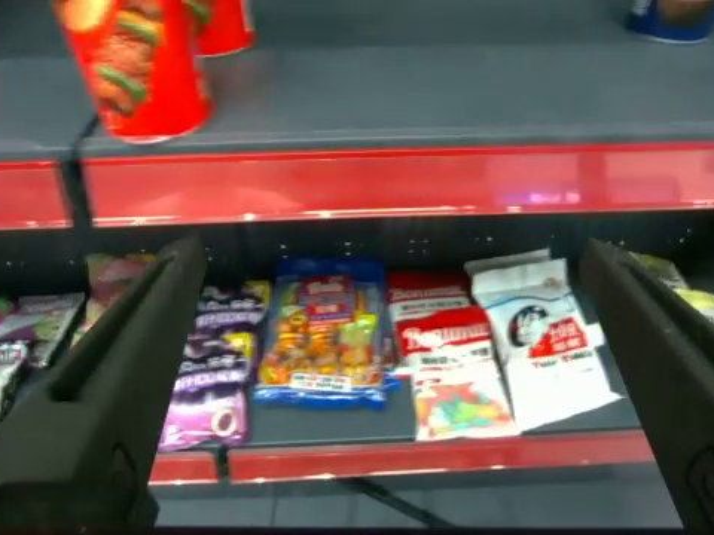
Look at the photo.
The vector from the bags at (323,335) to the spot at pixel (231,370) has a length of 12.7 cm.
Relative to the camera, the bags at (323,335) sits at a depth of 64.6 cm.
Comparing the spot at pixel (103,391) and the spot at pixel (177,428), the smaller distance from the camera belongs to the spot at pixel (103,391).
